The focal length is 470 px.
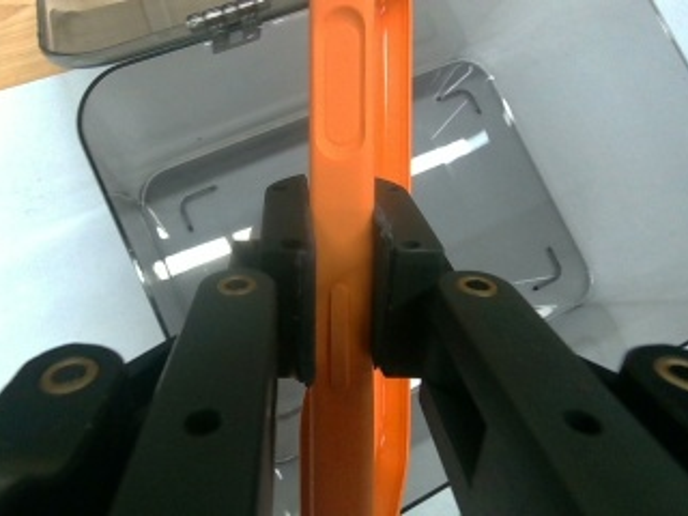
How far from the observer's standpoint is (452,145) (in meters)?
0.285

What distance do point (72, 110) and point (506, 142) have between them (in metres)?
0.250

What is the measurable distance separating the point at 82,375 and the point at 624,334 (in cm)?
29.9

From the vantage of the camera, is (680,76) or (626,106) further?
(626,106)

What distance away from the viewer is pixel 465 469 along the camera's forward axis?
2.83 inches

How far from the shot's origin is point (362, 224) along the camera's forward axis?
0.095m

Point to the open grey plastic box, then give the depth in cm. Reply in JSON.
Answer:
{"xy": [166, 203], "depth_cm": 23.8}

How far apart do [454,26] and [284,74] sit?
0.379ft

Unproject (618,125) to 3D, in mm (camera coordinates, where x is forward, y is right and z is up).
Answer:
(245, 135, 66)

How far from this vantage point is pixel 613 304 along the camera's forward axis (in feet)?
0.963

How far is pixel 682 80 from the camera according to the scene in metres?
0.205

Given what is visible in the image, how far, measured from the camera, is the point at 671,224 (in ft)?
0.775

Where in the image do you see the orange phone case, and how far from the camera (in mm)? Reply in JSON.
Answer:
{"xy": [357, 162], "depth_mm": 94}

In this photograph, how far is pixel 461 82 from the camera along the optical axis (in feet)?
0.962

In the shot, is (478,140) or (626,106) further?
(478,140)

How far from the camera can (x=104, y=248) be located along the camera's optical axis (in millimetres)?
228

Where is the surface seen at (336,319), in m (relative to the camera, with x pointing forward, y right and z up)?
(0.093, -0.002, -0.012)

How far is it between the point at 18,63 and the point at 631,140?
1.086ft

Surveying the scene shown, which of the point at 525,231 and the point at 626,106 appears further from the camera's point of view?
the point at 525,231
